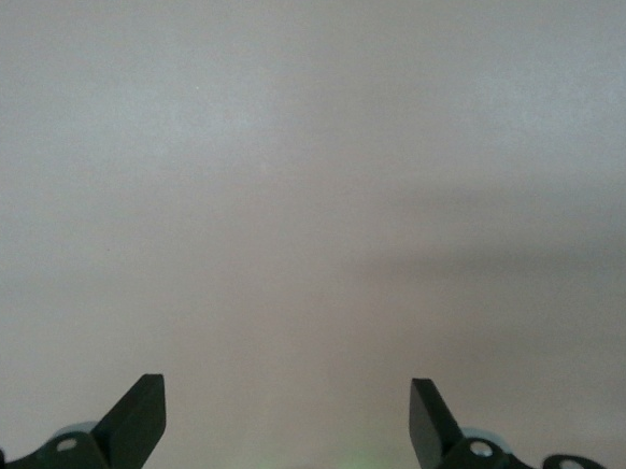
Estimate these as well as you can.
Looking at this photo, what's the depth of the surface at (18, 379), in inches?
26.1 inches
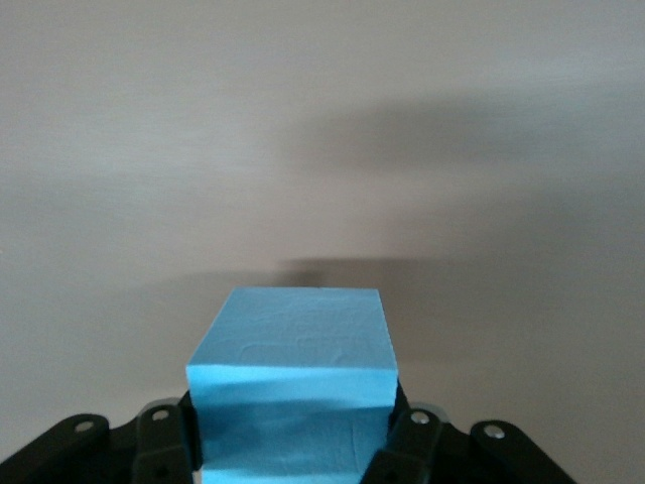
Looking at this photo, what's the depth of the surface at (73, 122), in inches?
7.9 inches
